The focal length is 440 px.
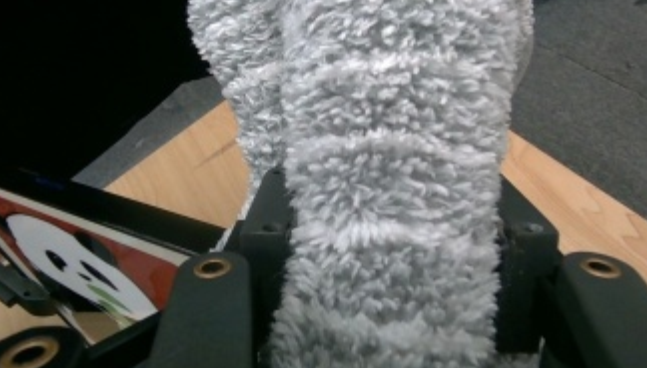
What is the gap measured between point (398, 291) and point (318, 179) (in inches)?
0.92

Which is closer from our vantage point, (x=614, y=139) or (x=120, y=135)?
(x=614, y=139)

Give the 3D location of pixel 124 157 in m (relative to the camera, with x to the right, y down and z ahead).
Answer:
(-0.622, -0.086, 1.389)

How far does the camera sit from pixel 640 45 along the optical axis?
3.914 feet

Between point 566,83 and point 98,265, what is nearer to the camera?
point 98,265

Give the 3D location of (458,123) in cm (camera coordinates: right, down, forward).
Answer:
(2.3, -1.0, 7.3)

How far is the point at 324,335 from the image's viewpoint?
73mm

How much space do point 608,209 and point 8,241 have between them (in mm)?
442

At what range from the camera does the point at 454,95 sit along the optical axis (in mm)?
73

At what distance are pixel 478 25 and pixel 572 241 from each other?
0.367 metres

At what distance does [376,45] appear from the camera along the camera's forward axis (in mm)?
74

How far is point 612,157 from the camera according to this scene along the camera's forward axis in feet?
3.441

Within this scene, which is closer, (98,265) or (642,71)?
(98,265)

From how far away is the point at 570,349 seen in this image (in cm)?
6.6

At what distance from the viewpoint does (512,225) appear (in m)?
0.077

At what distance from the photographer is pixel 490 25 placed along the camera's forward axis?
2.86 inches

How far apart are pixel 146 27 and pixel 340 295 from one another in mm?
1305

